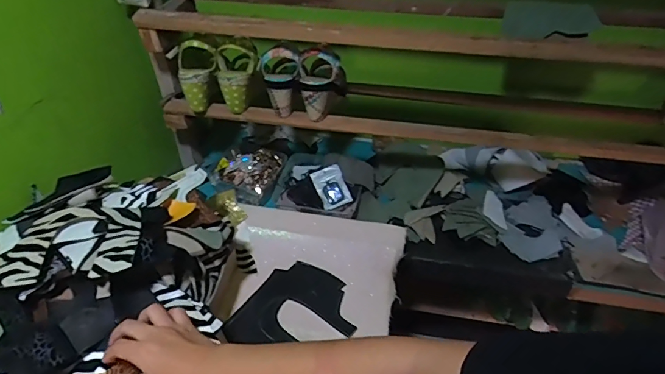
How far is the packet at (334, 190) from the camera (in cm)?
99.7
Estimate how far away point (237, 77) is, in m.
0.85
